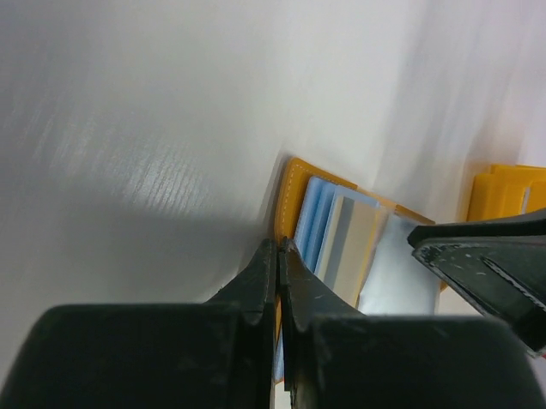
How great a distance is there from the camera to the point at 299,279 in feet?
0.31

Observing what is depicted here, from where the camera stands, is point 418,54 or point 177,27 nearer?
point 177,27

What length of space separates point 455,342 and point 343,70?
6.37 inches

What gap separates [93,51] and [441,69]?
0.751 ft

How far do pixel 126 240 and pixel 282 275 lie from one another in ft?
0.18

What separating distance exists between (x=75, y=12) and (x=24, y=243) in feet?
0.22

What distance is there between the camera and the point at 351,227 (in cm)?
18.9

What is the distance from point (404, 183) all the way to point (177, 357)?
0.746ft

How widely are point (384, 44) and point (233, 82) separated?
10.6 centimetres

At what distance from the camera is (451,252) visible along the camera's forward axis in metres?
0.19

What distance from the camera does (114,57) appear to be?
0.10 meters

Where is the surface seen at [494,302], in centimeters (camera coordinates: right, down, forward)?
(12.9, 5.7, 18.9)

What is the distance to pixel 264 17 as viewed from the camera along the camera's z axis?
0.13 meters

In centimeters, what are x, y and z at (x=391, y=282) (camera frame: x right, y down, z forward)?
(8.3, 5.4, 23.0)

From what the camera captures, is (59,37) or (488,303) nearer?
(59,37)

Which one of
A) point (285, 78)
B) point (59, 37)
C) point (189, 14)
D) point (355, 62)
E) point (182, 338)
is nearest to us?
point (182, 338)

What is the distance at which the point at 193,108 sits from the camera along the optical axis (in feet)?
0.39

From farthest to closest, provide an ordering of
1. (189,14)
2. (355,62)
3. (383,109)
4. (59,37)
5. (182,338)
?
(383,109) → (355,62) → (189,14) → (59,37) → (182,338)

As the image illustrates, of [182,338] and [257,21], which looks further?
[257,21]

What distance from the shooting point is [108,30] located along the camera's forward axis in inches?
3.87

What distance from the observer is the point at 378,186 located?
0.688ft

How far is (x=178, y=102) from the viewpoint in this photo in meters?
0.12

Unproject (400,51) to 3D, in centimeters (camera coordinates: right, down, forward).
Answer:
(7.7, -9.3, 19.7)
